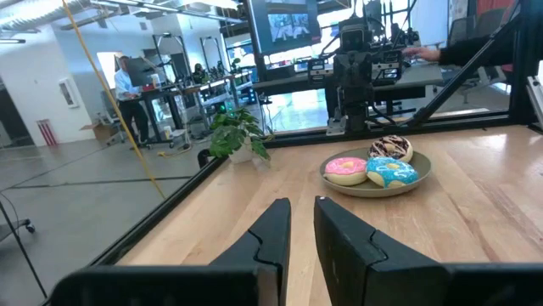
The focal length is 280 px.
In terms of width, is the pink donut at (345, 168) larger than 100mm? No
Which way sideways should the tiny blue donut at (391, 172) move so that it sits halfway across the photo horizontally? Left
